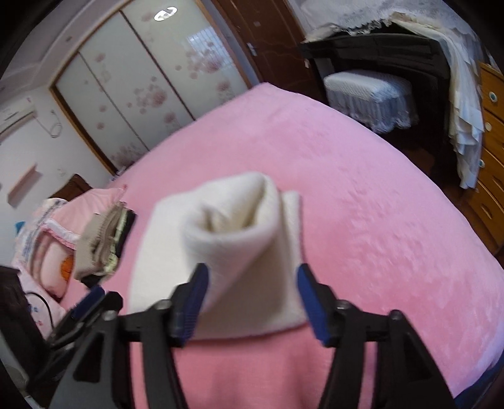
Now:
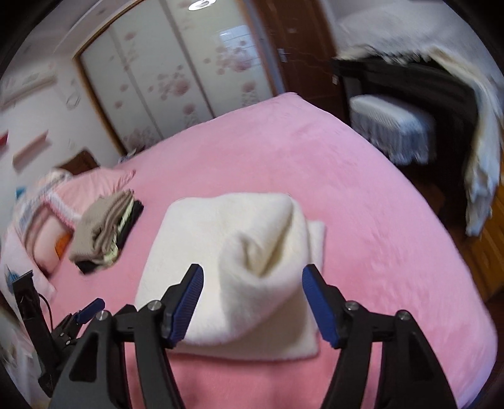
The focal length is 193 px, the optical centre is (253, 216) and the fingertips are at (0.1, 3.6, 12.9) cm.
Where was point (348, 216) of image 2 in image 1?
[322, 182]
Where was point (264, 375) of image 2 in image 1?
[255, 351]
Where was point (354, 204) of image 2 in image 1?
[328, 170]
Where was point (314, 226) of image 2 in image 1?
[288, 196]
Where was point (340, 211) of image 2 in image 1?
[314, 179]
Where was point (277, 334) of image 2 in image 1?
[259, 304]
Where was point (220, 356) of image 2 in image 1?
[209, 337]
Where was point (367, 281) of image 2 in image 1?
[349, 240]
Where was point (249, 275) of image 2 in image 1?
[208, 235]
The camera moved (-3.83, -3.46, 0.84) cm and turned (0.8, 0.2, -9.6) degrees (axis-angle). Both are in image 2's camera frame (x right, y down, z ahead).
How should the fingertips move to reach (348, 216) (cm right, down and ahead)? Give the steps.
Match in image 1: (322, 182)
Lens distortion: too large to triangulate
Depth ≈ 30.3 cm
Right of the camera ≈ 16.3 cm
Down from the camera ≈ 0.0 cm
From the fingertips = (right, down, depth) − fingertips = (16.3, 0.0, 30.3) − (0.1, 3.6, 12.9) = (16.2, -3.6, 17.4) cm
Between the fingers? no
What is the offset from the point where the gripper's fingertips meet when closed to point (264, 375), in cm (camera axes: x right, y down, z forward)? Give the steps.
Match in image 1: (255, 351)
Lens distortion: too large to triangulate
Depth ≈ 17.4 cm
Right of the camera ≈ 1.4 cm
Down from the camera ≈ 19.3 cm
From the fingertips = (right, down, depth) − fingertips = (1.4, 19.3, 17.4) − (0.1, 3.6, 12.9) = (1.3, 15.7, 4.5) cm
Between the fingers? no
